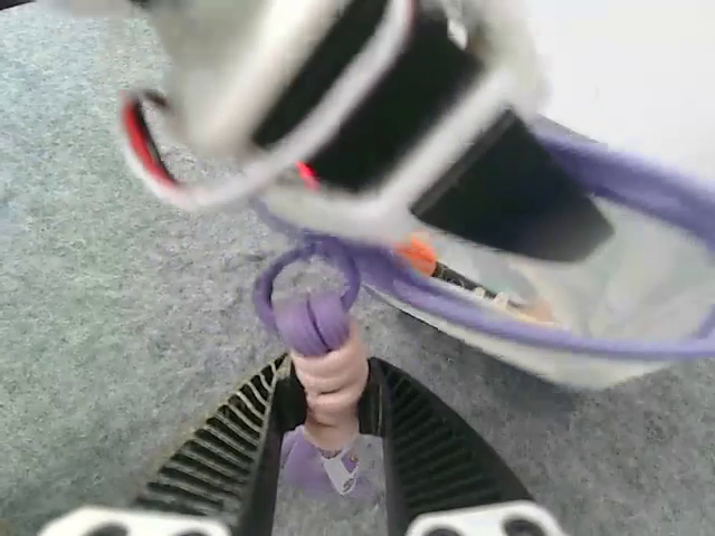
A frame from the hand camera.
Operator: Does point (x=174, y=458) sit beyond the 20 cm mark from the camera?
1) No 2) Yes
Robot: 1) No
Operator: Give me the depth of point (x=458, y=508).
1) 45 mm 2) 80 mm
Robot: 2) 80 mm
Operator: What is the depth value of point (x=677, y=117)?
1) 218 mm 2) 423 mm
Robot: 2) 423 mm
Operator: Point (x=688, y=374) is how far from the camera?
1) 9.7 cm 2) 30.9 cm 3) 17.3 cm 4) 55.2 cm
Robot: 2) 30.9 cm
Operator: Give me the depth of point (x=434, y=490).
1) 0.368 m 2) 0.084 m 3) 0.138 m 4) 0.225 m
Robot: 2) 0.084 m
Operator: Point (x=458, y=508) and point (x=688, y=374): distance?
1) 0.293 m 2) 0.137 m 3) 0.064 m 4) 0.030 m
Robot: 1) 0.293 m
